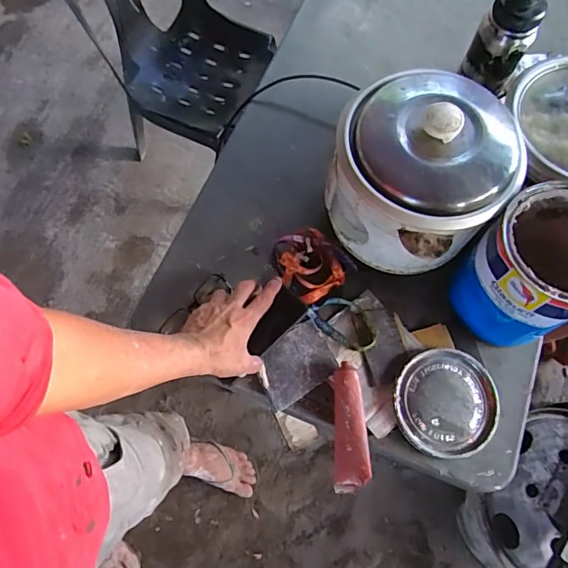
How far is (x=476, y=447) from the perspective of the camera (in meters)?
0.669

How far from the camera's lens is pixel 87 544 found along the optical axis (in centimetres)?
45.2

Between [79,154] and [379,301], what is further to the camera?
[79,154]

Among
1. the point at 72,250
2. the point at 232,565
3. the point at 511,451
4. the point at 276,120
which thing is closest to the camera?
the point at 511,451

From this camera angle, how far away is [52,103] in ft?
5.406

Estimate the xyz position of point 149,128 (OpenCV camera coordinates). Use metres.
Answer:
(-0.461, -0.530, 1.579)

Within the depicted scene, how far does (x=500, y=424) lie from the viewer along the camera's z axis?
2.261 ft

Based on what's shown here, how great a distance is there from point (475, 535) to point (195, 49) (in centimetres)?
158.7

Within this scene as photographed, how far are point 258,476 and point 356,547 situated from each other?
33.3 centimetres

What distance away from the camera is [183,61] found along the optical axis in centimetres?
129.0

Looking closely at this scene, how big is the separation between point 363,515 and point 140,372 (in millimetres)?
1103

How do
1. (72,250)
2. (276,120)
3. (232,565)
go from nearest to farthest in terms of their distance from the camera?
(276,120), (232,565), (72,250)

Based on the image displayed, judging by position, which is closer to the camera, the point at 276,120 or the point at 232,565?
the point at 276,120

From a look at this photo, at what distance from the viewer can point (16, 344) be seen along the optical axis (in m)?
0.284

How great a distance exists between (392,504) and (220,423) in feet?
1.804

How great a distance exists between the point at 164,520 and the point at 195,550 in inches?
4.49

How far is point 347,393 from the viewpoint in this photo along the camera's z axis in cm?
64.8

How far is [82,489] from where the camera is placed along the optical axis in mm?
461

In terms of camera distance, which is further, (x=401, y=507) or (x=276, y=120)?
(x=401, y=507)

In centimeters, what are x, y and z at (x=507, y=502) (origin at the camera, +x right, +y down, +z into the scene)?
(57.2, 56.1, 118.6)

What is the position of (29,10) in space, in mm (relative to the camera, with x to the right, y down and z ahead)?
(-988, -1061, 1797)

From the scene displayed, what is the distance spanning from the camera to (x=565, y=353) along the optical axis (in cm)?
146.7

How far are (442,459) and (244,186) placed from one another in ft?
1.755
